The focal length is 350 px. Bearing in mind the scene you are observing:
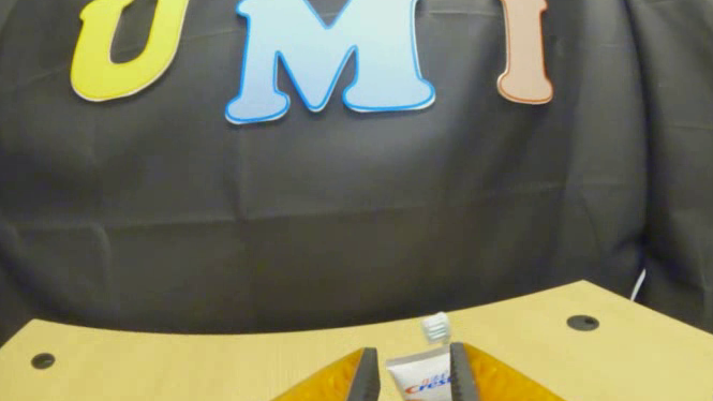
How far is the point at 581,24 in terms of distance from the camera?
518mm

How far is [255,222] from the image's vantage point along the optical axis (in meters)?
0.569

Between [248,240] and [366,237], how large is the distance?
205 mm

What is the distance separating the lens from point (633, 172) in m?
0.512

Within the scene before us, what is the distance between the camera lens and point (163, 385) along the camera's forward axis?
32.9 centimetres

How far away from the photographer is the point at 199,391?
32.8cm

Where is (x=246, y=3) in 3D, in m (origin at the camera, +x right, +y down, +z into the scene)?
(-0.224, -0.412, 0.522)

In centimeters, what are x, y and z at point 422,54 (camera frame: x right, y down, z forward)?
(10.9, -29.7, 55.3)

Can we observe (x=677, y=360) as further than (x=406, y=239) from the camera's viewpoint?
No

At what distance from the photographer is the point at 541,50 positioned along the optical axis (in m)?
0.534

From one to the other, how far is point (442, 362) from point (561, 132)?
53.5 cm

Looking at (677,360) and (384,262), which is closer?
(677,360)

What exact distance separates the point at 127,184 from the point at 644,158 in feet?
3.269

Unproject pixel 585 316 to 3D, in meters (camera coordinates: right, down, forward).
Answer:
(0.337, 0.201, 0.403)

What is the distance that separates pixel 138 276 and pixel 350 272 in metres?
0.402

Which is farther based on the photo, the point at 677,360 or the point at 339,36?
the point at 339,36

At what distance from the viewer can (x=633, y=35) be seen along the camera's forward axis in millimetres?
489

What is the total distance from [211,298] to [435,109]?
54.7cm

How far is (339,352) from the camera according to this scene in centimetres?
43.3

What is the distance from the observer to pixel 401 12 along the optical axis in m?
0.545

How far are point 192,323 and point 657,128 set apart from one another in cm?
100.4
